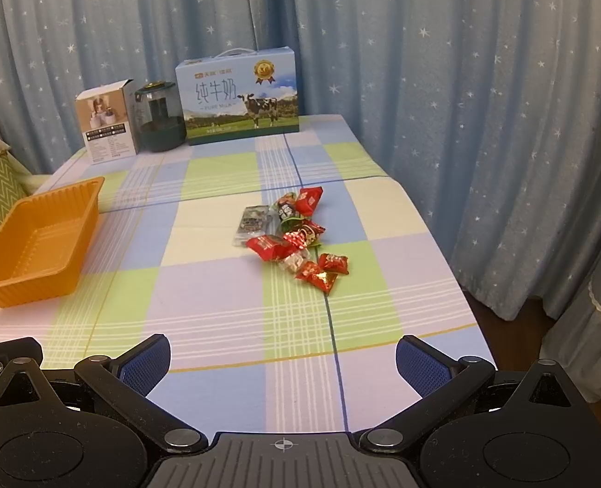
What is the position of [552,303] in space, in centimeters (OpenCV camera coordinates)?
(109.3, 24.5, 119.7)

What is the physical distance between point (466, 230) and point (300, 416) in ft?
3.776

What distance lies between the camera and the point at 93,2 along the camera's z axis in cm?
80.7

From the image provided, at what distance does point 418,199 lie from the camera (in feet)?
3.585

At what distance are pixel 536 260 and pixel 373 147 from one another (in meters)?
0.719

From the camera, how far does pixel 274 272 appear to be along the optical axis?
44.6 centimetres

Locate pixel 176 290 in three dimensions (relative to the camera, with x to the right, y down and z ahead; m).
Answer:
(-0.160, 0.059, 0.425)

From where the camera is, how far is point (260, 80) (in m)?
0.737

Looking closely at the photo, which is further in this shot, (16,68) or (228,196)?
(16,68)

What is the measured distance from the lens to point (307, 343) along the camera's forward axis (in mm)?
358

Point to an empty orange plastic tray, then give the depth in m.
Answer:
(36, 249), 0.503 m

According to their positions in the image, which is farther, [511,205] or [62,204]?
[511,205]

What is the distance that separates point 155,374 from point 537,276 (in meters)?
1.345

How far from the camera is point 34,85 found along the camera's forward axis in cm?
103.0

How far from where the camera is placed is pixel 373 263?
451 millimetres

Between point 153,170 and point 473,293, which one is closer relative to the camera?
point 153,170

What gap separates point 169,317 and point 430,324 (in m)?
0.305

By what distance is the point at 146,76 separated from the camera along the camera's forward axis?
0.972 metres
